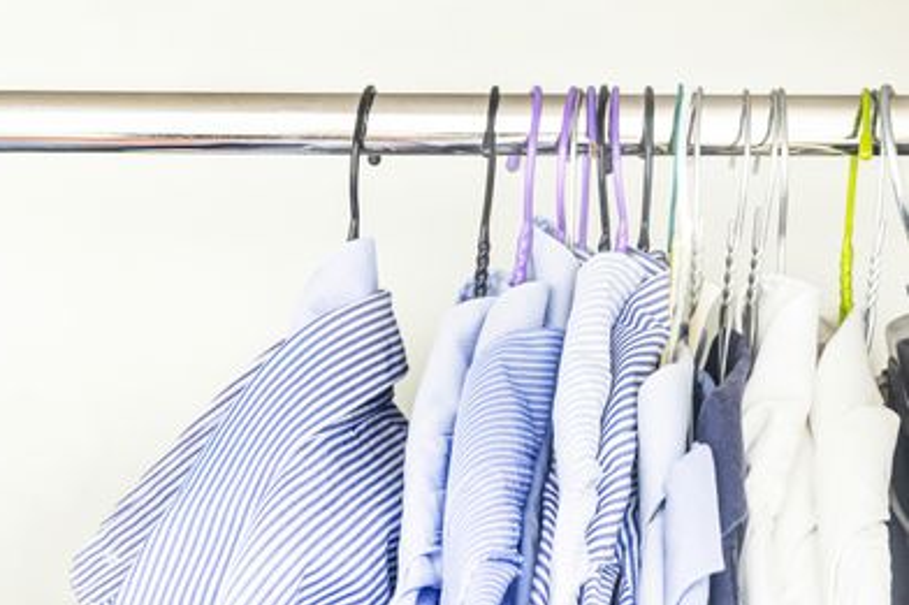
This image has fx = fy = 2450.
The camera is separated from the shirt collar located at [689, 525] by 970 mm.
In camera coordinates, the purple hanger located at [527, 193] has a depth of 1069 mm.
